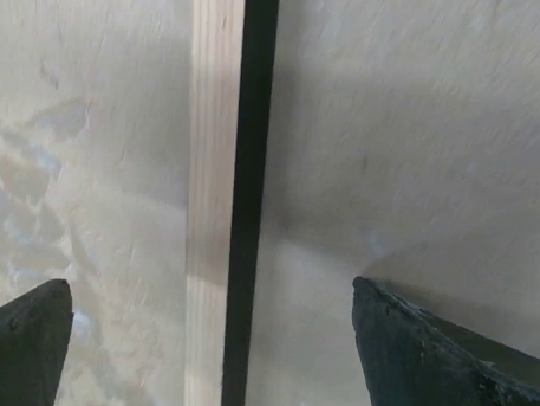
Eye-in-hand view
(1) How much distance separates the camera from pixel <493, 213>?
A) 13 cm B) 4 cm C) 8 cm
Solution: A
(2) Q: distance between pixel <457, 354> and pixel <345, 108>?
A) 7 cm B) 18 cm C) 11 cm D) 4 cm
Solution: A
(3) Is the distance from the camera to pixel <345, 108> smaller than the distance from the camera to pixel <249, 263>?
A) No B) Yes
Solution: B
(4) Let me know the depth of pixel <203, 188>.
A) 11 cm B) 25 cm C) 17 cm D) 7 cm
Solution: C
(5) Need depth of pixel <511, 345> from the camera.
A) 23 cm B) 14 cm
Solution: B
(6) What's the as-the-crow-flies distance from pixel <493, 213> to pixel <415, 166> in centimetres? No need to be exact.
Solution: 2 cm
